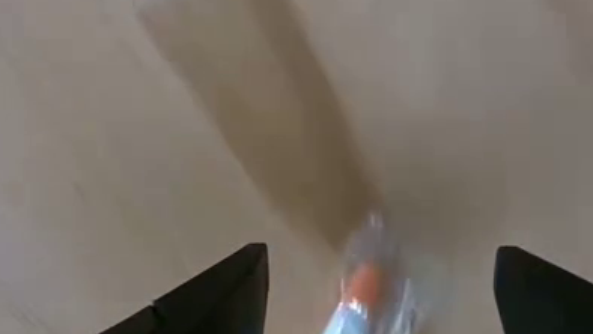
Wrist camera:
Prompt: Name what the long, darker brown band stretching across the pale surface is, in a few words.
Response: a shadow

Prompt: distance camera the spot at (360, 312)
(in centimetres) Tell me briefly.
Response: About 12.0 cm from the camera.

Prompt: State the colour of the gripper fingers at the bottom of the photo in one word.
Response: black

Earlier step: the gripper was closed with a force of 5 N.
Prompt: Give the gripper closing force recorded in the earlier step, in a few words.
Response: 5 N

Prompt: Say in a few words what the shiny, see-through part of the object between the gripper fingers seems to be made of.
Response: clear plastic

Prompt: What is the depth value of the spot at pixel (407, 154) (centimetres)? Answer in a sentence.
Response: It's 12.0 cm away.

